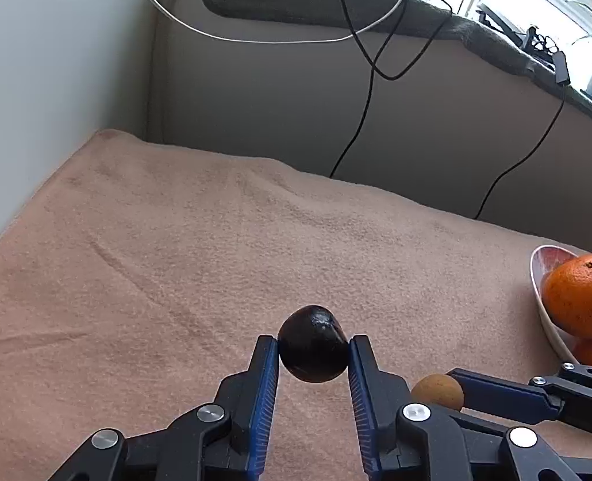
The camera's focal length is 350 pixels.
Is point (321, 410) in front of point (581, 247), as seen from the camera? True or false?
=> True
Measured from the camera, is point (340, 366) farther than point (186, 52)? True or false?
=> False
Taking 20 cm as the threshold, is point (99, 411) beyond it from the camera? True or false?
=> False
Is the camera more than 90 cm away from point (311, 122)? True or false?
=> False
